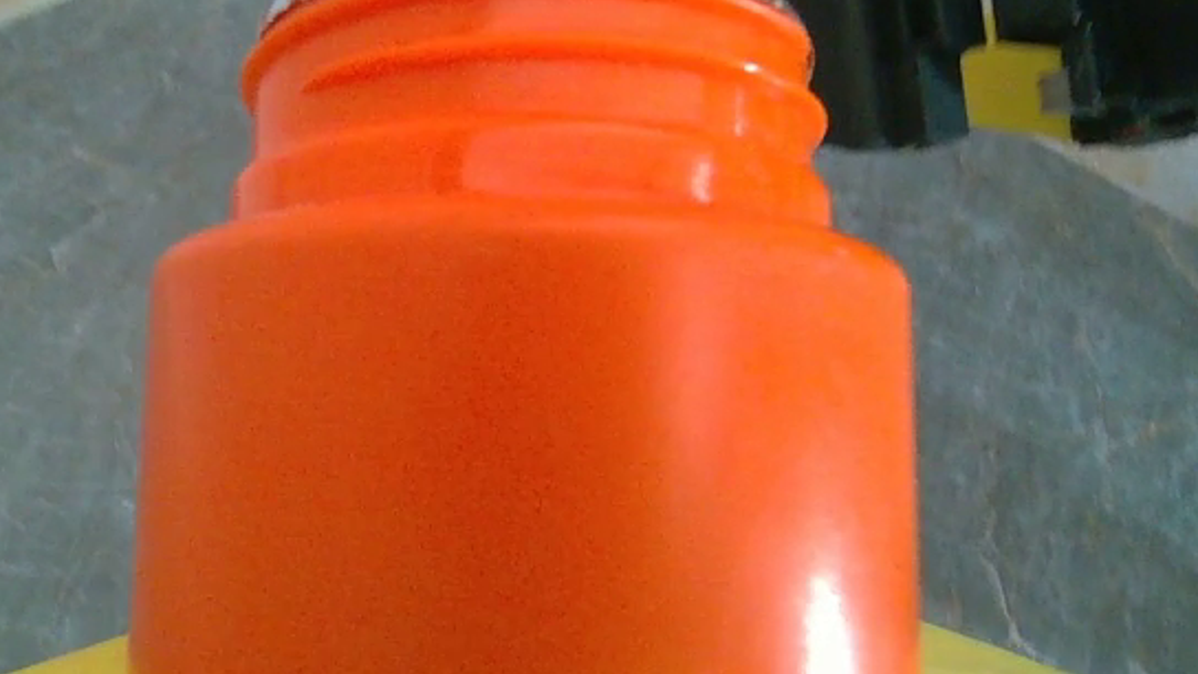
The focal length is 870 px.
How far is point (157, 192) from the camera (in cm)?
40.6
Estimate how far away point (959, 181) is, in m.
0.51
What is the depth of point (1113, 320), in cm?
46.2
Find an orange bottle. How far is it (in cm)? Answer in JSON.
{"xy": [527, 520], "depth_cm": 4.8}
